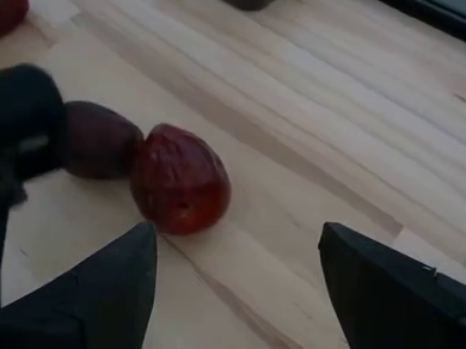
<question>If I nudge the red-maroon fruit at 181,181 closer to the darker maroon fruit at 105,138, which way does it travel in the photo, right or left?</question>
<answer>Left.</answer>
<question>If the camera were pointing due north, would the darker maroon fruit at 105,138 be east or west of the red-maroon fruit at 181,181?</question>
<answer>West.</answer>
